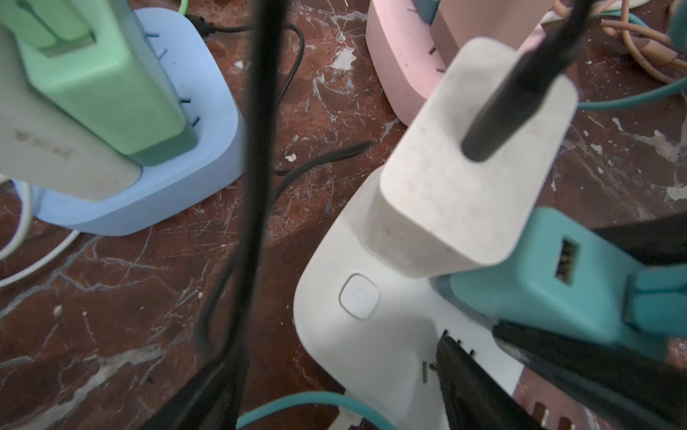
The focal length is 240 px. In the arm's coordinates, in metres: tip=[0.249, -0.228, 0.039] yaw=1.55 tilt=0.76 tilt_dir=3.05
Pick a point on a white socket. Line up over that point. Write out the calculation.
White socket: pixel (371, 354)
Where the gripper would land: (339, 350)
Error right in the picture ≈ 0.014 m
Error up in the picture ≈ -0.002 m
Picture right, in the arm's axes = (cos(yaw), sin(yaw)) = (cos(1.55), sin(1.55)) = (0.021, 1.000)
Picture up, in the arm's axes = (-sin(yaw), cos(yaw)) = (-1.000, 0.021)
Move = error right × picture right + error up × picture up = 0.014 × (0.021, 1.000) + (-0.002) × (-1.000, 0.021) = (0.002, 0.014) m
New position = tip + move = (0.249, -0.228) + (0.002, 0.014) = (0.251, -0.214) m
Length of the move = √(0.002² + 0.014²) = 0.014 m
Lined up before moving (within 0.02 m)? 0.014 < 0.02, so yes
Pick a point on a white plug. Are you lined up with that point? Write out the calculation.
White plug: pixel (464, 167)
Where the gripper would land: (339, 350)
Error right in the picture ≈ 0.026 m
Error up in the picture ≈ 0.048 m
Picture right, in the arm's axes = (cos(yaw), sin(yaw)) = (cos(1.55), sin(1.55)) = (0.021, 1.000)
Picture up, in the arm's axes = (-sin(yaw), cos(yaw)) = (-1.000, 0.021)
Move = error right × picture right + error up × picture up = 0.026 × (0.021, 1.000) + 0.048 × (-1.000, 0.021) = (-0.047, 0.027) m
New position = tip + move = (0.249, -0.228) + (-0.047, 0.027) = (0.202, -0.201) m
Length of the move = √((-0.047)² + 0.027²) = 0.054 m
Lined up (within 0.02 m)? 0.054 ≥ 0.02, so no
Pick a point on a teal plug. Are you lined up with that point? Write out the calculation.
Teal plug: pixel (539, 283)
Where the gripper would land: (339, 350)
Error right in the picture ≈ 0.048 m
Error up in the picture ≈ 0.023 m
Picture right, in the arm's axes = (cos(yaw), sin(yaw)) = (cos(1.55), sin(1.55)) = (0.021, 1.000)
Picture up, in the arm's axes = (-sin(yaw), cos(yaw)) = (-1.000, 0.021)
Move = error right × picture right + error up × picture up = 0.048 × (0.021, 1.000) + 0.023 × (-1.000, 0.021) = (-0.022, 0.048) m
New position = tip + move = (0.249, -0.228) + (-0.022, 0.048) = (0.227, -0.180) m
Length of the move = √((-0.022)² + 0.048²) = 0.053 m
Lined up (within 0.02 m)? 0.053 ≥ 0.02, so no
